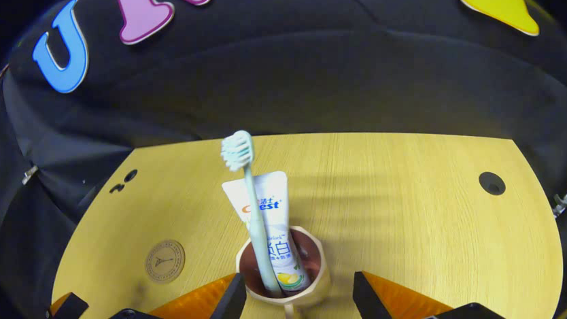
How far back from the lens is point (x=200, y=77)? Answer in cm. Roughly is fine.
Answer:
Approximately 35 centimetres.
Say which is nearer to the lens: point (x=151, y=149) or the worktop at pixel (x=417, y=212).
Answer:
I'd say the worktop at pixel (x=417, y=212).
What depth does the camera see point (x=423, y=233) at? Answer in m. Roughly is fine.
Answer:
Point (x=423, y=233) sits about 0.23 metres away.
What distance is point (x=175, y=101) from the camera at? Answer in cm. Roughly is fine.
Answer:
Estimated at 42 centimetres.
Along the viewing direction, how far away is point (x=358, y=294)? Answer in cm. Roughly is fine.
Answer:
It's 11 centimetres away.
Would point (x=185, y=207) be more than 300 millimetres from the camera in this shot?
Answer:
yes
